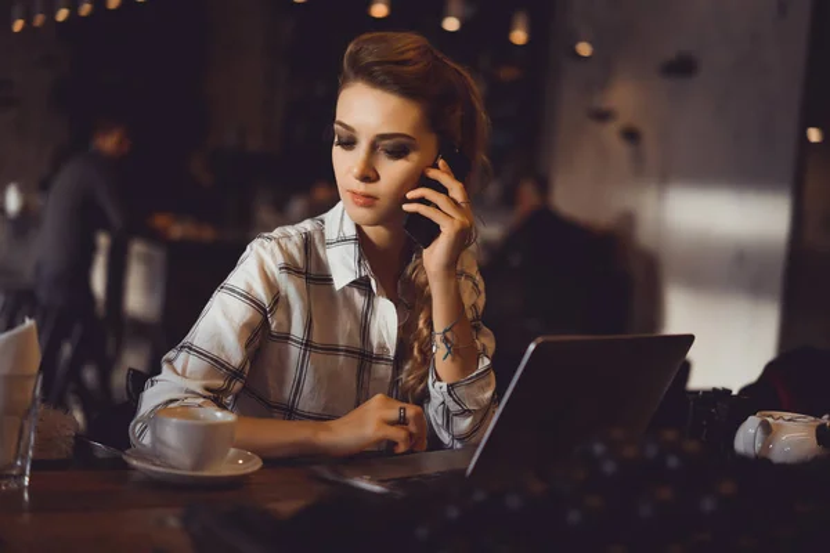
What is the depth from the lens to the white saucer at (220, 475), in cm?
135.2
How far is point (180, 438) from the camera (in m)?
1.357
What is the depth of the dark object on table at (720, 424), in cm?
175.0
